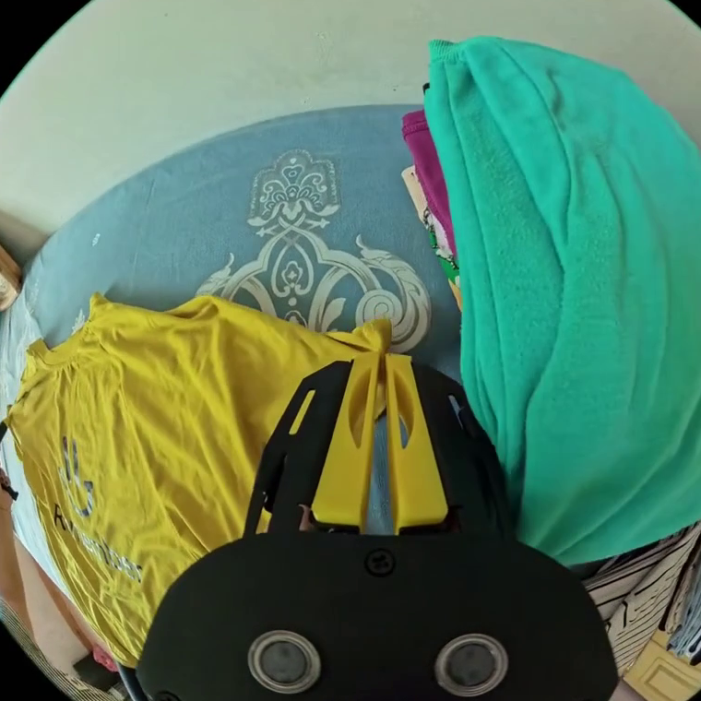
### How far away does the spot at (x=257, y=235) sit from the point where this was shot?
288 millimetres

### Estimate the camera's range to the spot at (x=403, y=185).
278 millimetres

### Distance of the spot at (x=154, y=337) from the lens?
276 millimetres

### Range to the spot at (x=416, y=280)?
254 millimetres

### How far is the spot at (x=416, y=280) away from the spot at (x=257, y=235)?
195 millimetres

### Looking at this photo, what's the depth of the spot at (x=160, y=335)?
275 millimetres

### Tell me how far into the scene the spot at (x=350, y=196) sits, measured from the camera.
283 millimetres

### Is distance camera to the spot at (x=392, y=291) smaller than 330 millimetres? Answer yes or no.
Yes

